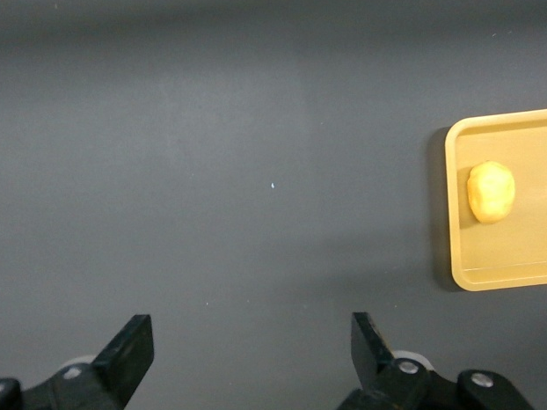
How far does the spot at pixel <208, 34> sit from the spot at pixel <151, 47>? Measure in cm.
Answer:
9 centimetres.
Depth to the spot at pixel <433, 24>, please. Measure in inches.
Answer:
20 inches.
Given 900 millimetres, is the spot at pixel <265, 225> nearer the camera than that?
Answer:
Yep.
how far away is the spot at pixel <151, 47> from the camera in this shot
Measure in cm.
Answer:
51 centimetres.
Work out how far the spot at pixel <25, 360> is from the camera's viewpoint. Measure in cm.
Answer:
57 centimetres.
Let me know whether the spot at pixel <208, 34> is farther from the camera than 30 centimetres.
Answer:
Yep.
